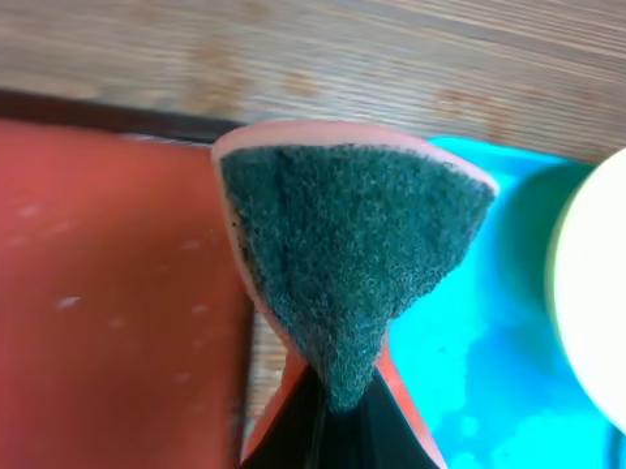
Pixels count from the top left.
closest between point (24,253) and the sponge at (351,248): the sponge at (351,248)
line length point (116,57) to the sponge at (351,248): 0.250 m
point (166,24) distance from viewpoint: 0.268 m
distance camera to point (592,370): 0.242 m
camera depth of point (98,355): 0.255 m
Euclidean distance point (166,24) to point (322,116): 0.112 m
